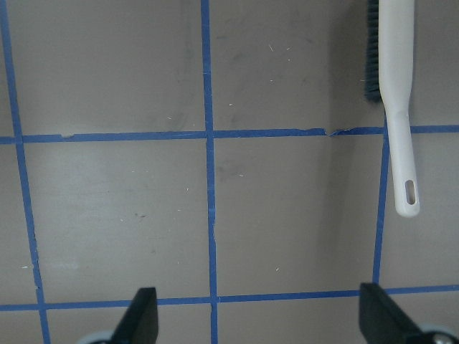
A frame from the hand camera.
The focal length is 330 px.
<question>Looking at this photo, what's the depth of the brush located at (399, 86)?</question>
<answer>374 mm.</answer>
<question>lateral delta fingertips to the brush located at (399, 86)</question>
<answer>175 mm to the right.</answer>
<question>How should the TCP move vertically in its camera image, up or down, to point straight at the brush located at (399, 86)?</question>
<answer>Up.</answer>
